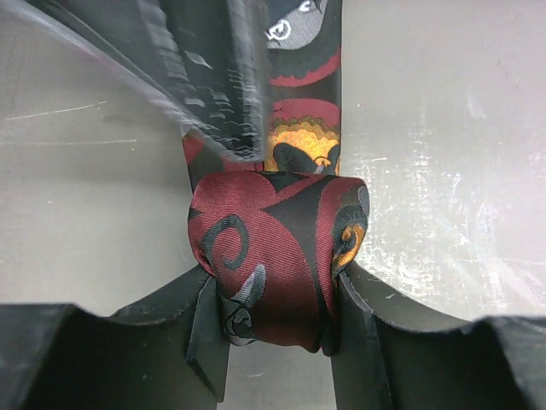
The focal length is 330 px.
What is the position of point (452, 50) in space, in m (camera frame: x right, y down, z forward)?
(0.087, -0.077, 0.164)

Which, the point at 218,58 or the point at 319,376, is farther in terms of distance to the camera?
the point at 319,376

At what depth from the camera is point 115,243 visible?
0.543 feet

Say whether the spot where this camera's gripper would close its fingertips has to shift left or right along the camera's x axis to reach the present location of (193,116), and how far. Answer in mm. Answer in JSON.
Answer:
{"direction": "left", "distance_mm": 27}

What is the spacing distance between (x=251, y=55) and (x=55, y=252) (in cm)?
14.5

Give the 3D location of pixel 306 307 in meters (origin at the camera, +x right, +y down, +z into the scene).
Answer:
(0.008, 0.029, 0.093)

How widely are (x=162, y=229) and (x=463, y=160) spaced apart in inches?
5.90

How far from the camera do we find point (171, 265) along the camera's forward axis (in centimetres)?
16.2

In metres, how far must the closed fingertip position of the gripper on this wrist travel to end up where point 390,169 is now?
0.065

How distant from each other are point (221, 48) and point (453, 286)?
0.140 metres

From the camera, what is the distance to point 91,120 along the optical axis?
0.173 metres

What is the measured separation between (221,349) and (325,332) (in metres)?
0.032

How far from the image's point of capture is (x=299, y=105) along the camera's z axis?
0.141 m

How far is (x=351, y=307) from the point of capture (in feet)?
0.248

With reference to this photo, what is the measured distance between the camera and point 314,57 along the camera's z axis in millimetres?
136

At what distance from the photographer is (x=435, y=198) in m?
0.157

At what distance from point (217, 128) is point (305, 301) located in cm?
5.8

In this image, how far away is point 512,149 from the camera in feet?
0.516

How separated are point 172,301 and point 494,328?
69mm

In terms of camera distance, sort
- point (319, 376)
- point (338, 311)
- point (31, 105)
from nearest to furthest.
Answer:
point (338, 311)
point (319, 376)
point (31, 105)

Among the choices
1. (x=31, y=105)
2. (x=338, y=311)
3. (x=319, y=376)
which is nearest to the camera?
(x=338, y=311)

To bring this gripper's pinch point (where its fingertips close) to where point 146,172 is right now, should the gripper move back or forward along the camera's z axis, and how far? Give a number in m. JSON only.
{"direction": "forward", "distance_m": 0.019}

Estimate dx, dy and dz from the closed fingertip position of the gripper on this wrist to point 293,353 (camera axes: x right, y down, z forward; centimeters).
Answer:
(0.6, 5.0, 0.5)

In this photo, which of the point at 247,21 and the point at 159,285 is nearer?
the point at 247,21

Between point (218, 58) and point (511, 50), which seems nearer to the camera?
point (218, 58)

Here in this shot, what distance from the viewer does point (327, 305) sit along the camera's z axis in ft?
0.304

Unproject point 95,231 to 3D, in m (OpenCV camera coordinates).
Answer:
(-0.092, 0.013, 0.167)
